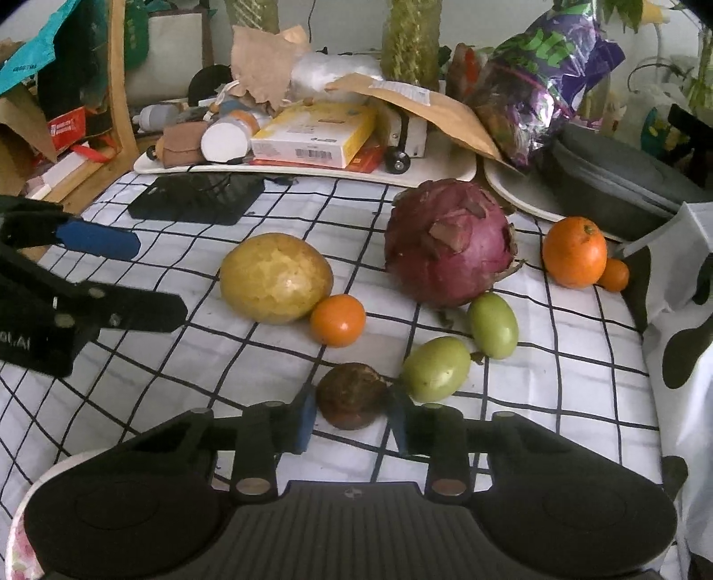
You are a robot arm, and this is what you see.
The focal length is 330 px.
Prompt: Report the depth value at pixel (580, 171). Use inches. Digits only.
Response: 8.3

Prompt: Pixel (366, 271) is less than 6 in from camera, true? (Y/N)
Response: N

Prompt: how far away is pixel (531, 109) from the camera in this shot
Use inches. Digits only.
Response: 9.6

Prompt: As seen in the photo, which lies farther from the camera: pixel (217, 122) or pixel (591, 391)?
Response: pixel (217, 122)

